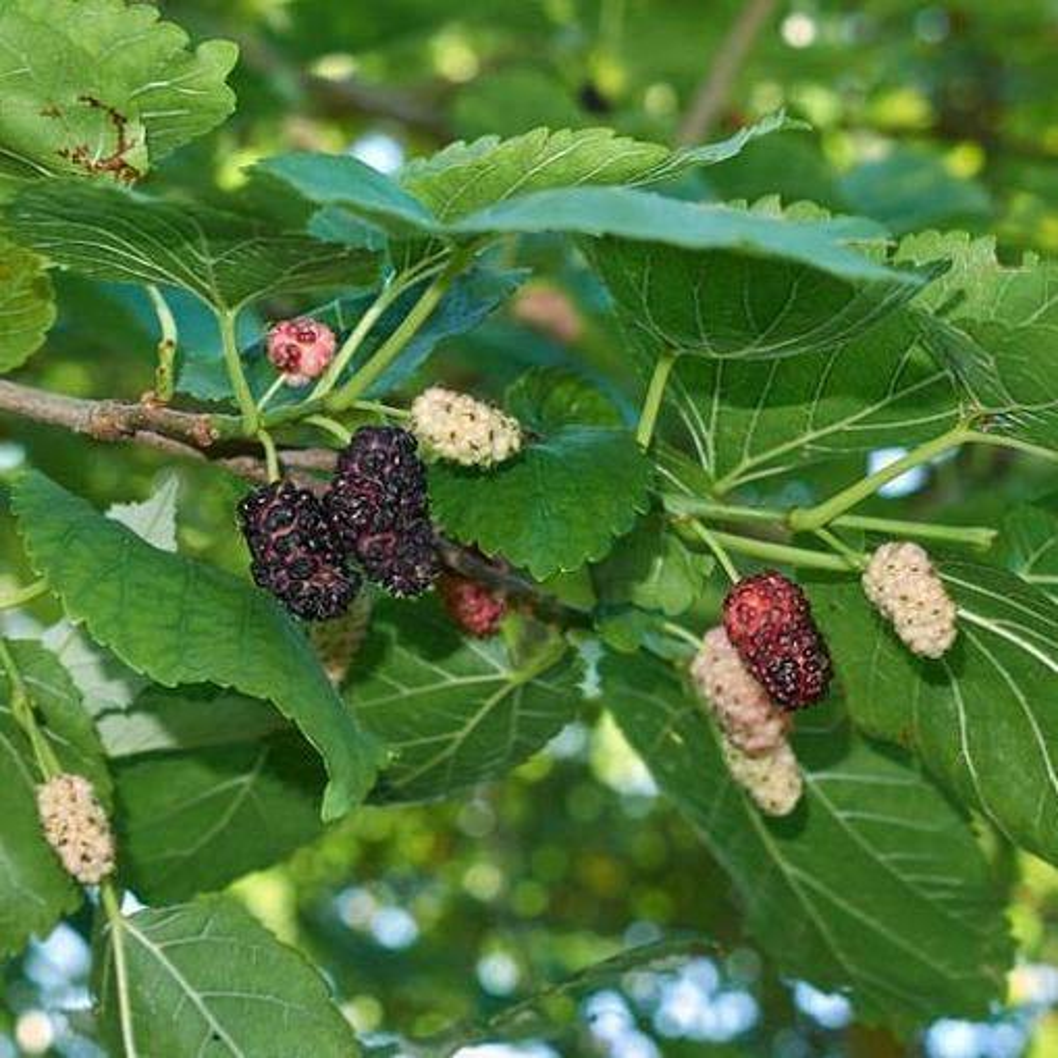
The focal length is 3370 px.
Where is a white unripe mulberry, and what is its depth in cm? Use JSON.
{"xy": [736, 697], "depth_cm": 53.3}
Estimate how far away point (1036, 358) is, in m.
0.480
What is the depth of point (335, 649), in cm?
54.9
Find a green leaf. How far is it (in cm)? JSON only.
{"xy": [680, 229], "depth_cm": 40.4}
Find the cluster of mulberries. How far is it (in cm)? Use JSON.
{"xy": [346, 529], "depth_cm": 47.1}
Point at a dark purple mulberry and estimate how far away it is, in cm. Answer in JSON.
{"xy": [385, 510], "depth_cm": 46.8}
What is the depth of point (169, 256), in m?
0.476
